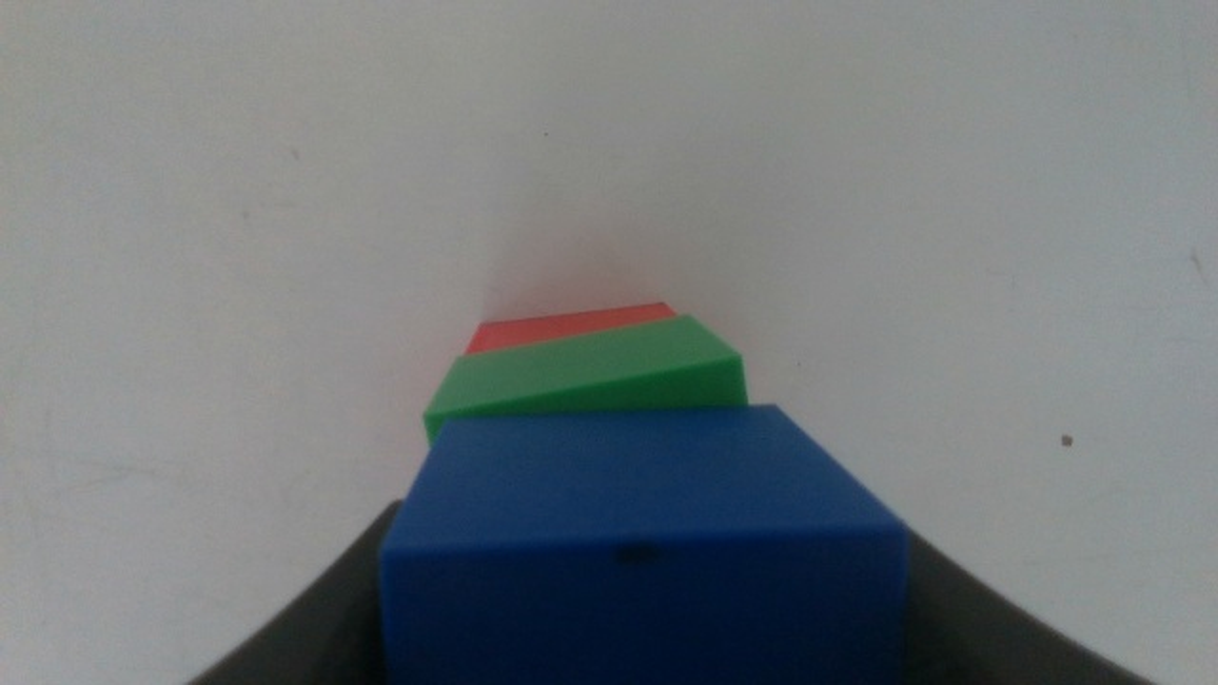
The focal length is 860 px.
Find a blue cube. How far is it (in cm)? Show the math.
Location: (636, 545)
Edges: (383, 547), (906, 544)
Apparent size = sqrt((906 - 383)^2 + (547 - 544)^2) = 523 px
Real size: about 5.7 cm
Depth = focal length * real size / apparent size = 860 * 5.7 / 523 = 9.4 cm
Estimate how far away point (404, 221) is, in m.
0.224
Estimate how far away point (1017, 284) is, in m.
0.241
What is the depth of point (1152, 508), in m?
0.254
